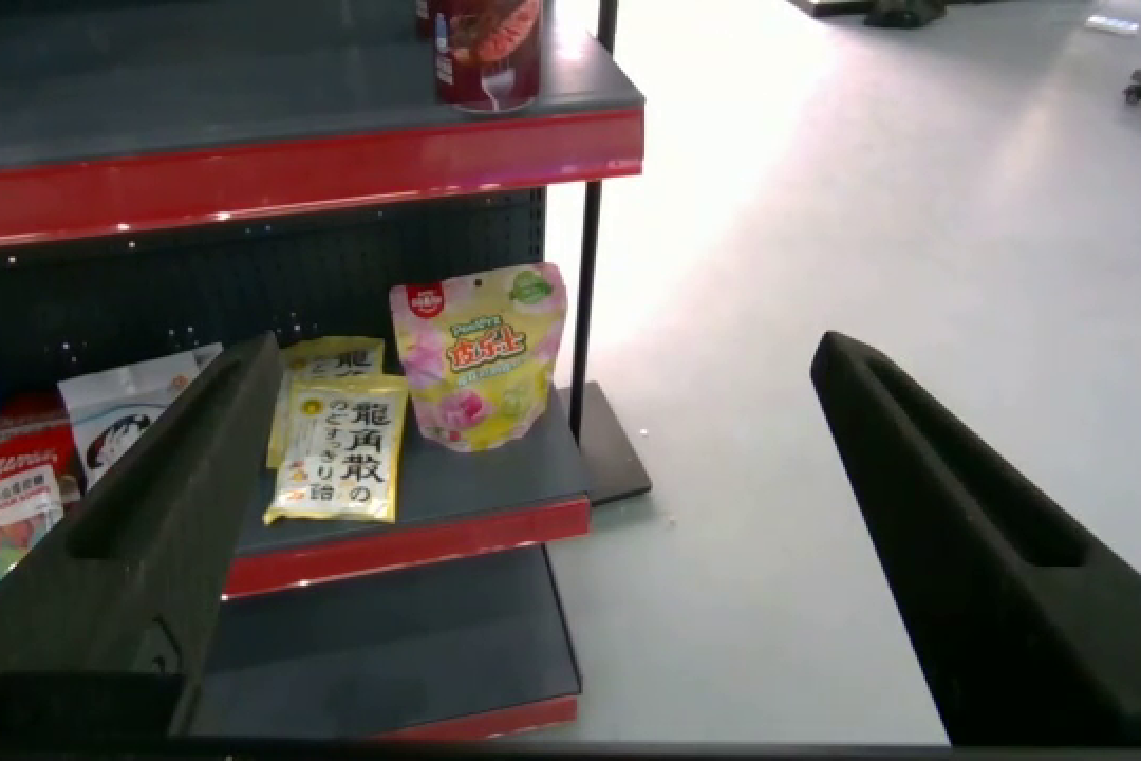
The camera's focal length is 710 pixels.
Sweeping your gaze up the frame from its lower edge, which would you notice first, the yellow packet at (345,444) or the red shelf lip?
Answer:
The yellow packet
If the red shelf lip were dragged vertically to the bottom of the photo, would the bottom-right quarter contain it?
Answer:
No
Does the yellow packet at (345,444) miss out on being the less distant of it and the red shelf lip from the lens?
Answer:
Yes
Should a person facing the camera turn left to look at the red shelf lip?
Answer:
No
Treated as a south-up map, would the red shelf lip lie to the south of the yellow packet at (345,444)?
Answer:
Yes
